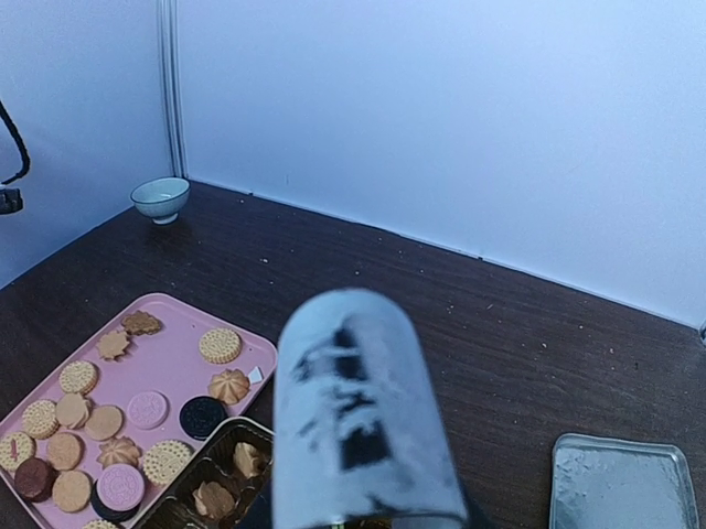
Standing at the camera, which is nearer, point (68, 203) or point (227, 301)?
point (227, 301)

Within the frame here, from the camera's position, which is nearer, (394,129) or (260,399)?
(260,399)

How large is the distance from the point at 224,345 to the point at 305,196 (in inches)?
15.52

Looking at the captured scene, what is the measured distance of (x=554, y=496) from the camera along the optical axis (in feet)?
0.874

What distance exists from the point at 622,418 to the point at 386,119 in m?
0.546

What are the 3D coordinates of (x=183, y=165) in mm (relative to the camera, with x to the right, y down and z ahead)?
(-420, -231, 812)

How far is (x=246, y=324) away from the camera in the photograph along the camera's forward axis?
43.6cm

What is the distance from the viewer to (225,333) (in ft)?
1.321

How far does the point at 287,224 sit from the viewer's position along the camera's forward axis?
64.6 centimetres

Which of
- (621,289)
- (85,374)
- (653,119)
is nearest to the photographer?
(85,374)

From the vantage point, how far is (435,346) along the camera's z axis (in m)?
0.431

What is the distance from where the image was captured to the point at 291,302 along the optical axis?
477mm

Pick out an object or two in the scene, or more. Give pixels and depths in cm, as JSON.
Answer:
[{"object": "silver lid", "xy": [618, 485], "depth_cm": 26.8}]

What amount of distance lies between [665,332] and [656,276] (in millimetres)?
96

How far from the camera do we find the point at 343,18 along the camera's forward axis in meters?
0.511

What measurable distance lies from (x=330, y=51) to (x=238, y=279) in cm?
39.3

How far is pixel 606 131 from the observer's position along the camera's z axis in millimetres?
436

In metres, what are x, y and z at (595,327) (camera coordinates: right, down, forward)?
(0.350, 0.097, 0.472)
